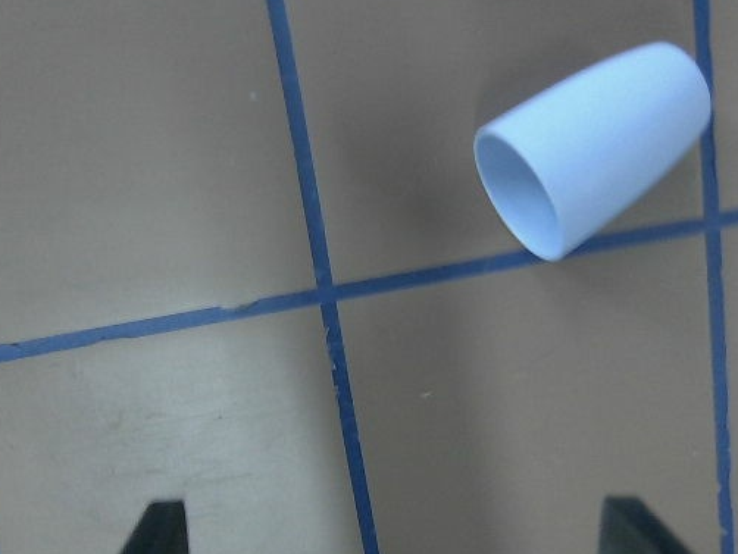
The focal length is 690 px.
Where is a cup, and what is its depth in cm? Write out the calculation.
Pixel: (574, 153)
Edge pixels: (563, 80), (634, 200)
Size in the image = √((634 − 563)² + (200 − 80)²) = 139 px
Real size ≈ 7.2 cm
Depth = focal length × real size ÷ size in the image = 690 × 7.2 ÷ 139 = 35.7 cm
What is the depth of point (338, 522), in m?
0.451
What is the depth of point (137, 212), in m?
0.398
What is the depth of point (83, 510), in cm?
43.9
